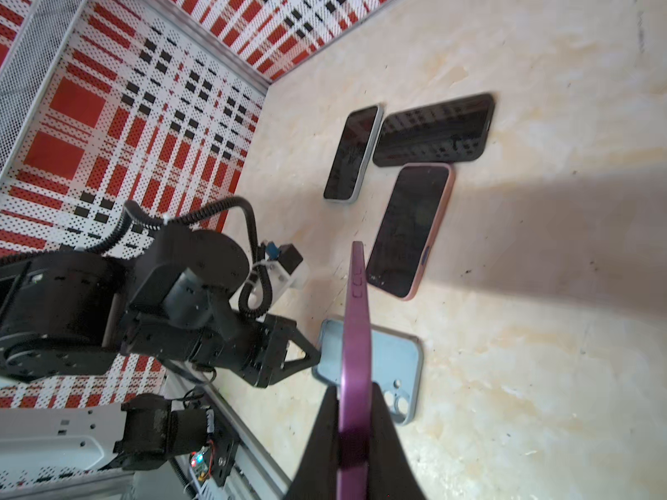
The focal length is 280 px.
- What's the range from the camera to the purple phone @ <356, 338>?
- 0.075 m
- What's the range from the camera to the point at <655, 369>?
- 0.164 m
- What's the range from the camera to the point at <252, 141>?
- 0.781 m
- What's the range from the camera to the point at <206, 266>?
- 0.220 m
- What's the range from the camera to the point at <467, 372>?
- 0.241 m
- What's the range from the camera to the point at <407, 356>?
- 0.285 m
